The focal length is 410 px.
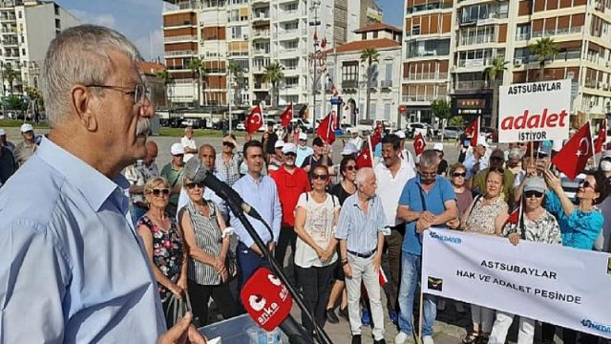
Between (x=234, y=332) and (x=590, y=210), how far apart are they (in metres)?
3.67

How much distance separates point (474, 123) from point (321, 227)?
787 cm

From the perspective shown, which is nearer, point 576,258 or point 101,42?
point 101,42

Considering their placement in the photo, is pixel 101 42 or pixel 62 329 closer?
pixel 62 329

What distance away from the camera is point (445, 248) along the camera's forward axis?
13.9ft

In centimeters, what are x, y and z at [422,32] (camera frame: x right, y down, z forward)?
(1489, -1768, 5228)

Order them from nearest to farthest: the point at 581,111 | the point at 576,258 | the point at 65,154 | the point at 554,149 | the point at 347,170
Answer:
1. the point at 65,154
2. the point at 576,258
3. the point at 347,170
4. the point at 554,149
5. the point at 581,111

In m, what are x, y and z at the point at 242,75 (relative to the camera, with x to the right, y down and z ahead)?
(-10.35, -15.79, 66.94)

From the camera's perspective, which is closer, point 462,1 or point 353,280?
point 353,280

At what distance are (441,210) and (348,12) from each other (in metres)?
70.3

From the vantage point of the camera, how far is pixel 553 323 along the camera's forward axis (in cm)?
379

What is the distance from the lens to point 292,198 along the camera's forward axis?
5301 mm

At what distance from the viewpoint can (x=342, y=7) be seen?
66562mm

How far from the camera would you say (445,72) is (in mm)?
51062

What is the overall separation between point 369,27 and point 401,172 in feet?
198

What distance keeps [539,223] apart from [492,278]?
70 cm

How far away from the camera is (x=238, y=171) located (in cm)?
704

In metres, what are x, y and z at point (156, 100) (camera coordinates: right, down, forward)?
(-0.54, -0.26, 1.47)

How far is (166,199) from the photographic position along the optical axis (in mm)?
3721

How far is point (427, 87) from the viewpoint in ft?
169

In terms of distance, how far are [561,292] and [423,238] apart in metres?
1.29

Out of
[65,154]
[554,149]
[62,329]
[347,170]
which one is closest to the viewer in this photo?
[62,329]

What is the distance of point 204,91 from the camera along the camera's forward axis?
228 ft
